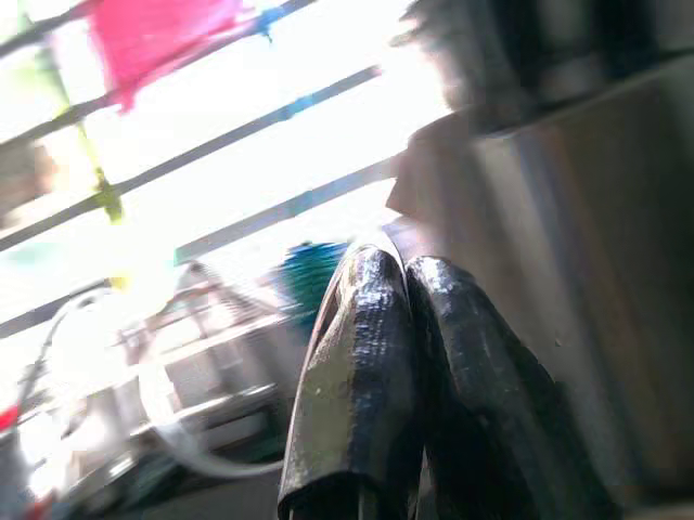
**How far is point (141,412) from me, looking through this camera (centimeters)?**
51.8

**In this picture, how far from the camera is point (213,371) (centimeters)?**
51.5

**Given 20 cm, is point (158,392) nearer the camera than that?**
Nope

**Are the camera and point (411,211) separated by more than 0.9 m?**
Nope

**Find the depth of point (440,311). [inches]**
2.7

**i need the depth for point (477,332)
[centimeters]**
6.3

